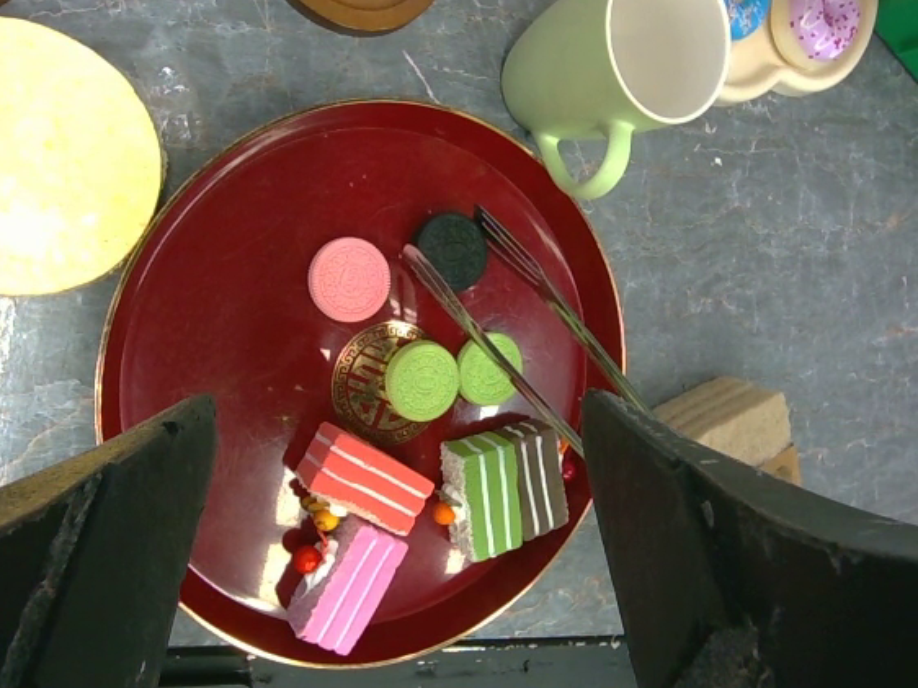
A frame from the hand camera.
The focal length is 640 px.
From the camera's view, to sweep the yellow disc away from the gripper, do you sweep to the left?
yes

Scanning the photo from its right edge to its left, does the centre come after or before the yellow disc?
before

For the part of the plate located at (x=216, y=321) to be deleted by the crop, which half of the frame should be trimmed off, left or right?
left

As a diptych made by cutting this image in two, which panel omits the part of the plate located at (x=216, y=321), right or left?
right

